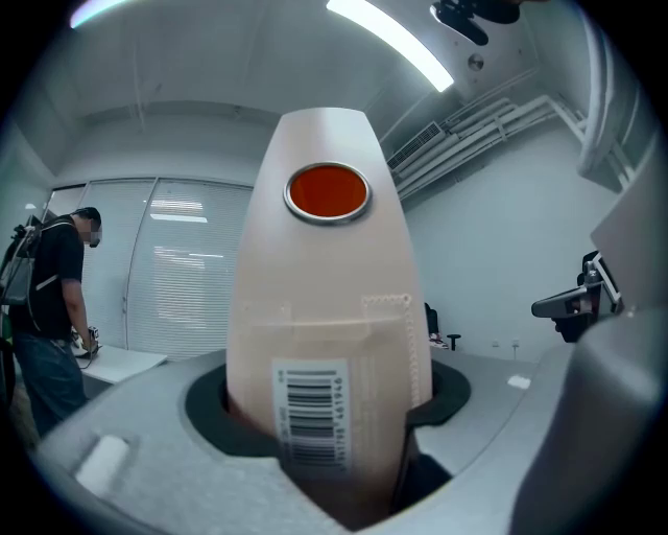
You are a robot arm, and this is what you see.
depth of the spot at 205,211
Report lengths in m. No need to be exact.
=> approximately 1.2 metres
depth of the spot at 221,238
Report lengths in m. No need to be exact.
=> approximately 1.2 metres
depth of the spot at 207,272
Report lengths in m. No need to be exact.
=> approximately 1.1 metres
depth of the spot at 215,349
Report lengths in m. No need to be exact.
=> approximately 1.0 metres
